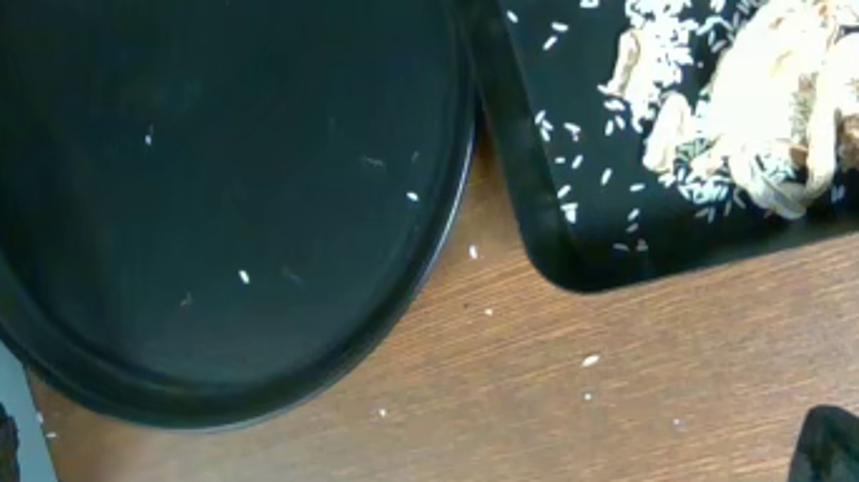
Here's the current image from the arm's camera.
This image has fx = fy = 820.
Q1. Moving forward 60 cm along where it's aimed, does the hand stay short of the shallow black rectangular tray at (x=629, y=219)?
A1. No.

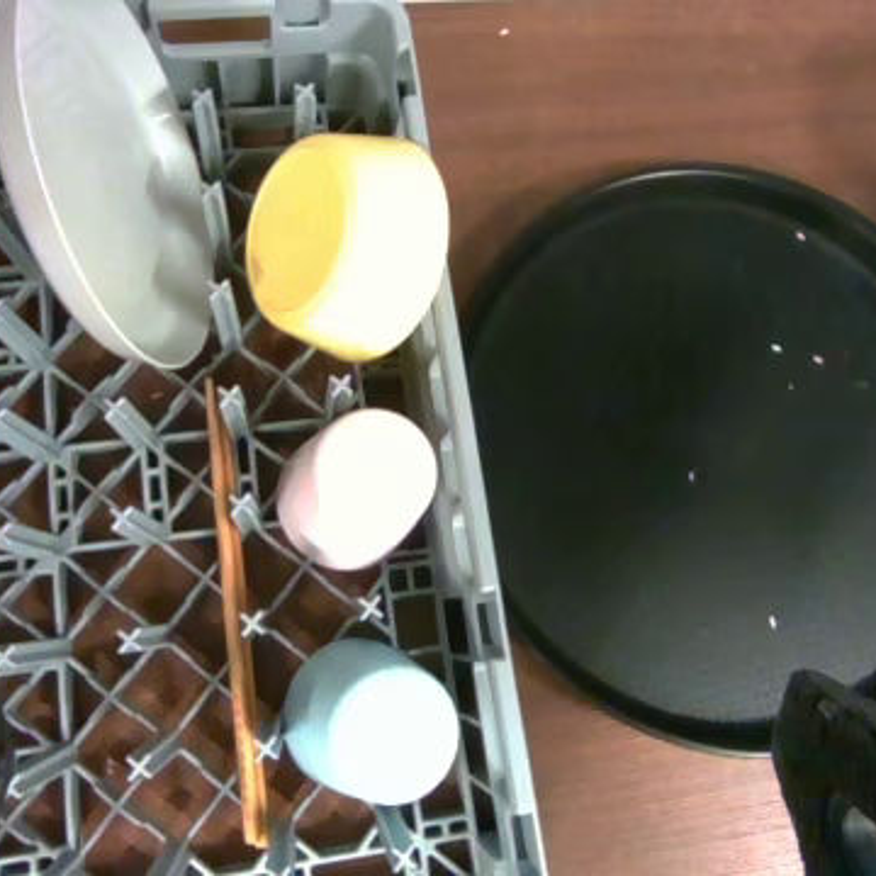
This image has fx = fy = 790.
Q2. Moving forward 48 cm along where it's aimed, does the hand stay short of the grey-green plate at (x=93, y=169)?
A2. No.

